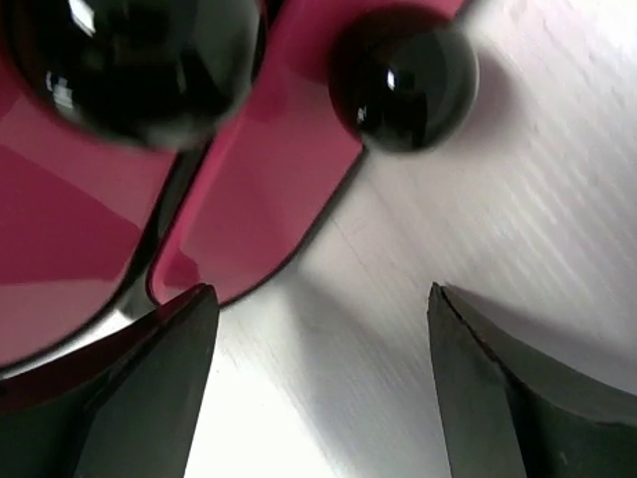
**Question:** Give the depth of pixel 58,116 relative to the camera. Round it.
**Answer:** ~7 centimeters

**Question:** What distance separates pixel 65,372 from the camera? Round it.
**Answer:** ~9 centimeters

**Question:** What's the spatial distance between pixel 474,37 and pixel 604,207? Round it.
**Answer:** ~5 centimeters

**Question:** Tell me the distance from the viewpoint to pixel 474,37. Round it.
**Answer:** ~13 centimeters

**Question:** Which of these two is further from the camera: pixel 337,37, pixel 283,453?
**Answer:** pixel 283,453

**Question:** please estimate depth for pixel 183,209
Round it.
**Answer:** ~12 centimeters

